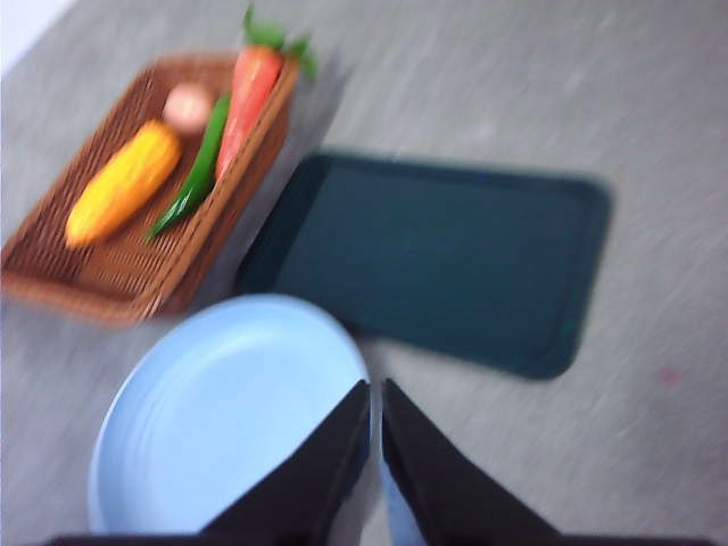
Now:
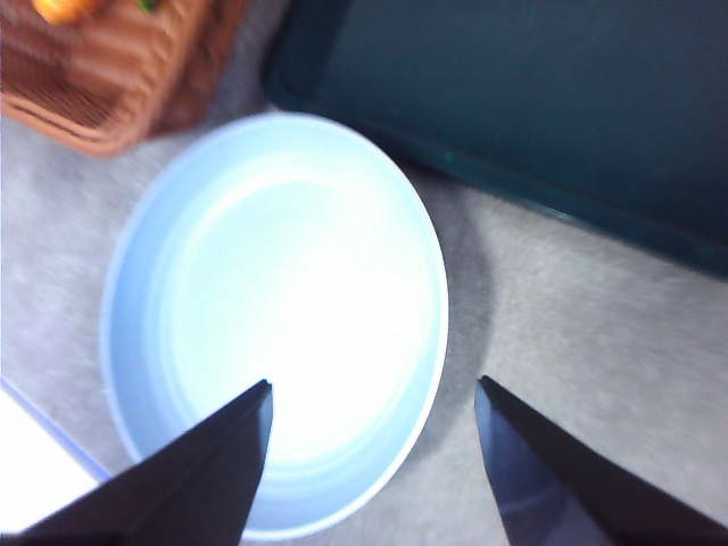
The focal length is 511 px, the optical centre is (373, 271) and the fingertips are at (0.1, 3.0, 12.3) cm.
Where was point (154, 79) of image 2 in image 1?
[161, 278]
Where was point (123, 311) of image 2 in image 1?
[116, 443]
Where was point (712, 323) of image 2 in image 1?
[529, 406]
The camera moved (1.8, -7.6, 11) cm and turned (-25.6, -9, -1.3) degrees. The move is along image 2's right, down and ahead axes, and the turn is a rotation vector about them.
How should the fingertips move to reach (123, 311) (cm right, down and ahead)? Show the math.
Match in image 1: (116, 443)
Lens distortion: small
With the camera's turn undone = (116, 443) rotated by (25.6, 9, 1.3) degrees = (218, 200)
Parallax in y = 200 - 311 = -111 px
Pixels from centre = 200 - 271 = -71 px
Depth = (focal length * move down - pixels from centre * move ahead) / parallax = (511 * (-7.6) - (-71) * 11) / (-111) = (-3883.6 - (-781)) / (-111) = -3102.6 / (-111) = 28.0 cm
Right of the camera ~ -13.5 cm
Down from the camera ~ 2.1 cm
Offset = (right, down, depth) - fingertips = (-13.5, 2.1, 28.0) - (0.1, 3.0, 12.3) = (-13.6, -0.9, 15.7) cm
If I closed now, would that point be between the fingertips? no
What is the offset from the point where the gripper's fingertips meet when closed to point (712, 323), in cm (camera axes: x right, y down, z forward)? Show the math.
Match in image 1: (529, 406)
Lens distortion: small
With the camera's turn undone = (529, 406) rotated by (25.6, 9, 1.3) degrees = (619, 179)
Parallax in y = 179 - 323 = -144 px
Pixels from centre = 179 - 271 = -92 px
Depth = (focal length * move down - pixels from centre * move ahead) / parallax = (511 * (-7.6) - (-92) * 11) / (-144) = (-3883.6 - (-1012)) / (-144) = -2871.6 / (-144) = 19.9 cm
Right of the camera = (x - centre x) * depth / focal length = (712 - 373) * 19.9 / 511 = 13.2 cm
Down from the camera = (y - centre y) * depth / focal length = (323 - 271) * 19.9 / 511 = 2.0 cm
Offset = (right, down, depth) - fingertips = (13.2, 2.0, 19.9) - (0.1, 3.0, 12.3) = (13.1, -1.0, 7.6) cm
If I closed now, would that point be between the fingertips? no
